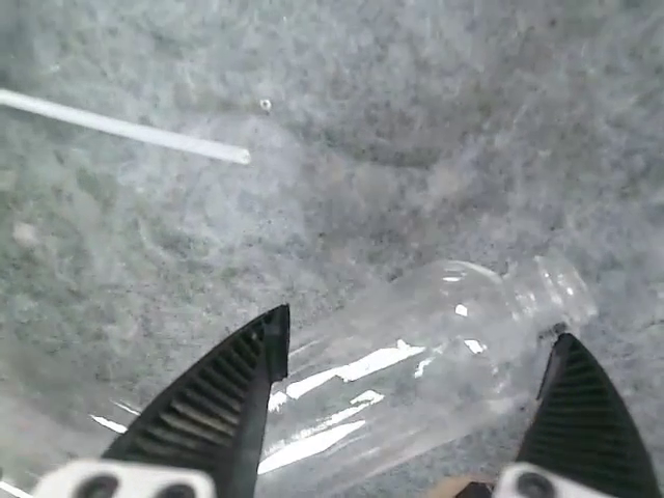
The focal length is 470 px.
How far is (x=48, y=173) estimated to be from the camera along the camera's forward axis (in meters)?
0.13

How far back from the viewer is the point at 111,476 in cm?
7.3

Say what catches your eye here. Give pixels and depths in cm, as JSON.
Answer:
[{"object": "uncapped bottle", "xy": [362, 394], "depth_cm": 14.7}]

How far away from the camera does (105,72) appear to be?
0.401 feet

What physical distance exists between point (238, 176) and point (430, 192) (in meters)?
0.05

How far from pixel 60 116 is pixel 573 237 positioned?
14.6 centimetres

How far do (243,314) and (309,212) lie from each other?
0.132 feet

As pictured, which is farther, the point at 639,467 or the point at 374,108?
the point at 374,108

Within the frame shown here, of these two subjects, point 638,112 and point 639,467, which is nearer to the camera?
point 639,467

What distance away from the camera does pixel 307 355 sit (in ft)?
0.47

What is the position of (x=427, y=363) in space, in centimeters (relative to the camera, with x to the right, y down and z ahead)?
(2.7, 3.6, 14.9)

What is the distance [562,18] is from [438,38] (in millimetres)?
31

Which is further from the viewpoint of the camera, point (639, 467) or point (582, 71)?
point (582, 71)

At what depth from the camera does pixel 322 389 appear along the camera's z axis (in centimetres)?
14.6

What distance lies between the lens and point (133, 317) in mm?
148

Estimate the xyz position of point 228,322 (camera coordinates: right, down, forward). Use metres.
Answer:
(-0.036, 0.023, 0.148)

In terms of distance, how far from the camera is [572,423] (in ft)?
0.29

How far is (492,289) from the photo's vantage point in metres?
0.14
